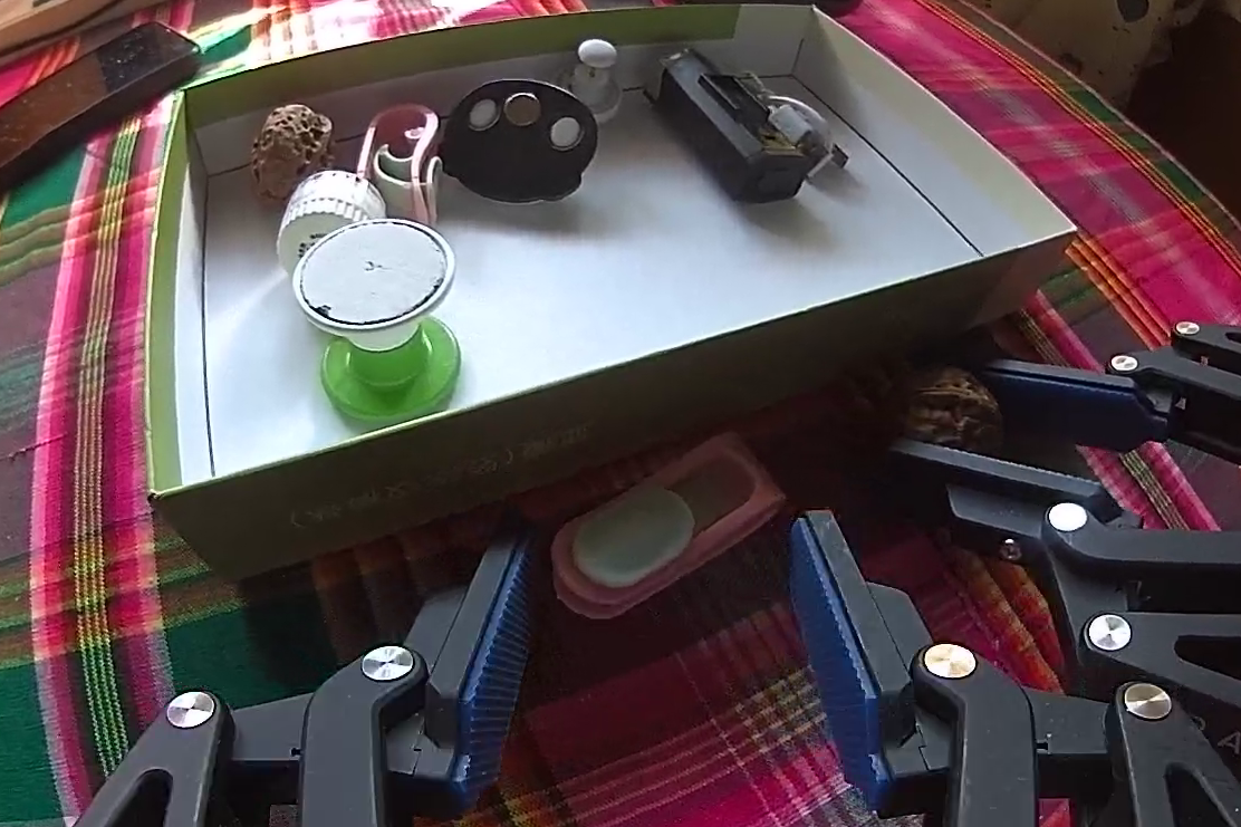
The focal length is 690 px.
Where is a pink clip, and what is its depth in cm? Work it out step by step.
Pixel: (717, 494)
Edges: (636, 487), (686, 573)
Size in pixels = √((686 − 636)² + (573 − 487)²) = 99 px
Actual size ≈ 1.8 cm
Distance from the camera = focal length × actual size ÷ size in pixels = 690 × 1.8 ÷ 99 = 12.5 cm
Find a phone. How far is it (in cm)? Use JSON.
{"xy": [108, 82], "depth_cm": 20.3}
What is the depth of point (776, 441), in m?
0.161
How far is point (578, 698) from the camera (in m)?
0.118
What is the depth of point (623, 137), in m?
0.226
